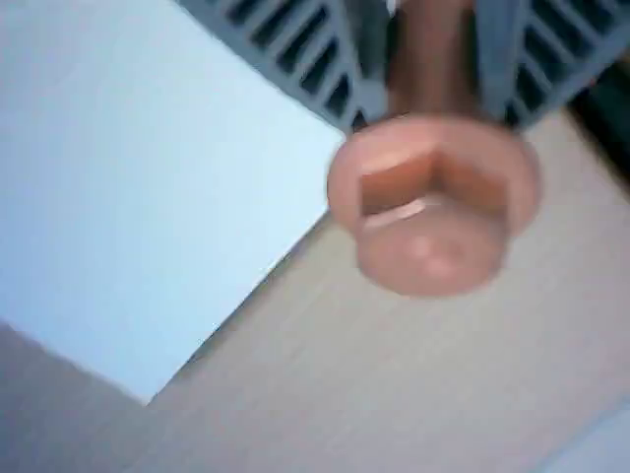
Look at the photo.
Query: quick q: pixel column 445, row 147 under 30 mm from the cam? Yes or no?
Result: no
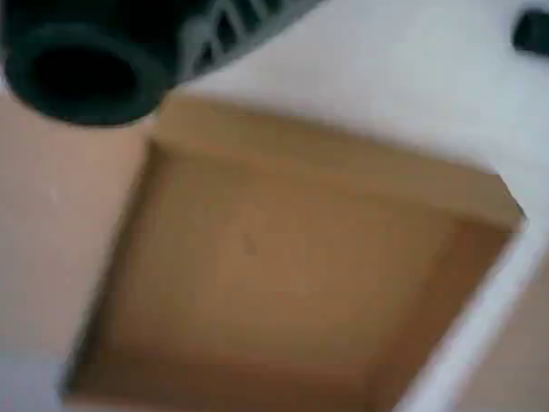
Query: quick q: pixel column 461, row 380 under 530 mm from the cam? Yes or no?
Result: yes
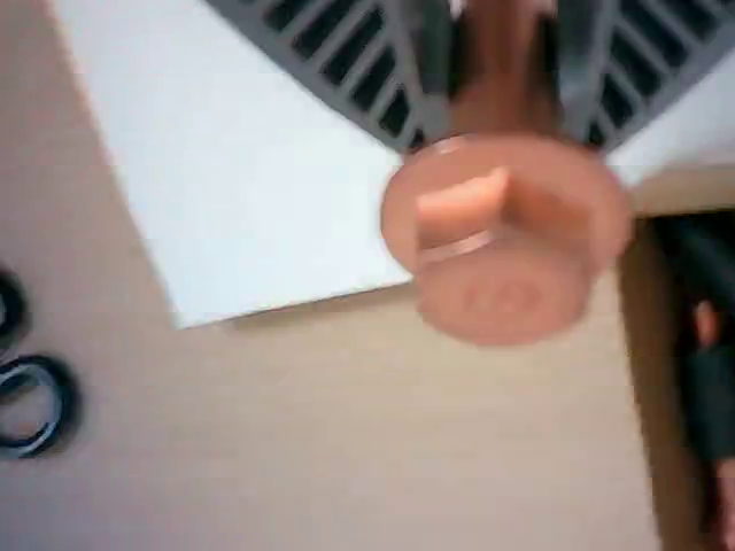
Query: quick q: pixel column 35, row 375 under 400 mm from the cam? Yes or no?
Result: yes
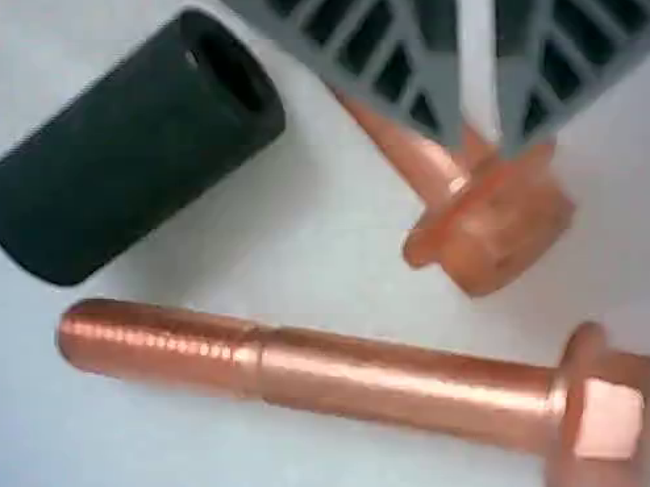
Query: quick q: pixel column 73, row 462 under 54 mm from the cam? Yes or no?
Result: no
